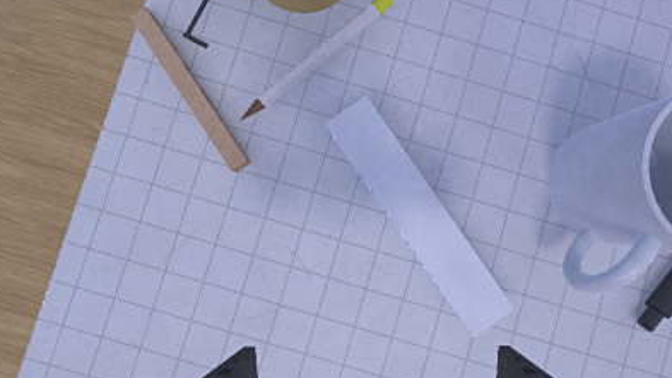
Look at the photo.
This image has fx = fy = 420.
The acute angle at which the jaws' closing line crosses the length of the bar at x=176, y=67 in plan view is 57 degrees.
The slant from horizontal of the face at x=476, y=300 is 0 degrees.
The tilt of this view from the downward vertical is 4 degrees.
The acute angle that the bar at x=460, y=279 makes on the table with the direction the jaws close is 56 degrees.
